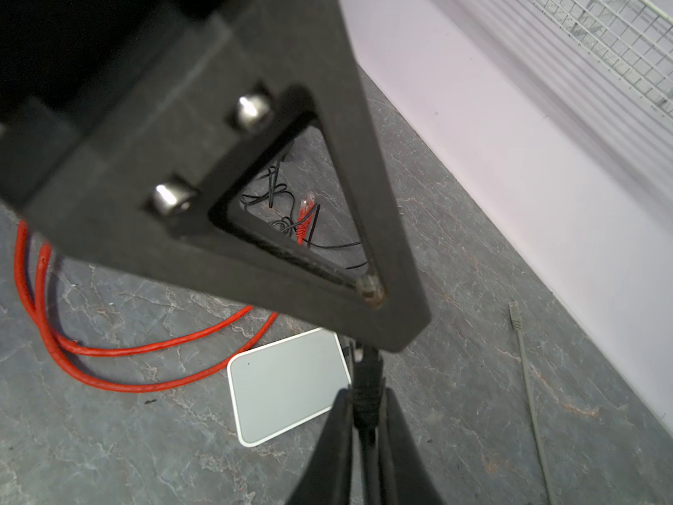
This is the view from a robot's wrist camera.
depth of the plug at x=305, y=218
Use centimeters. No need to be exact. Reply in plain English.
The z-distance from the camera to the plug at x=305, y=218 is 38 centimeters.
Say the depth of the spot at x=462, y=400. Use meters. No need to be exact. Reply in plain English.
The distance between the lens and the spot at x=462, y=400 is 0.33 meters.
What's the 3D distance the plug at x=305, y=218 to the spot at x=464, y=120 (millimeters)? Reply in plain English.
The Euclidean distance from the plug at x=305, y=218 to the spot at x=464, y=120 measures 368 millimeters.
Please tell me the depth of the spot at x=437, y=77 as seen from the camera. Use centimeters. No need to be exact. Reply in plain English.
The distance from the camera to the spot at x=437, y=77 is 52 centimeters.
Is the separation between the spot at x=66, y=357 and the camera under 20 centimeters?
no
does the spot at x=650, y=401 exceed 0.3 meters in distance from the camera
yes
